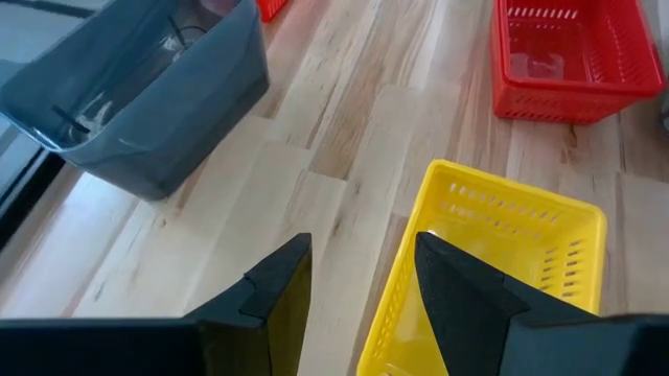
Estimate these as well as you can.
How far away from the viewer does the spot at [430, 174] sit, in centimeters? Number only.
22.9

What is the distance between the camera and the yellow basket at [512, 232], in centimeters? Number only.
26.1

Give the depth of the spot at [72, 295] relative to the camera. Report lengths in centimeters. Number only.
27.5

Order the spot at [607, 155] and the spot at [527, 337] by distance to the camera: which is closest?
spot at [527, 337]

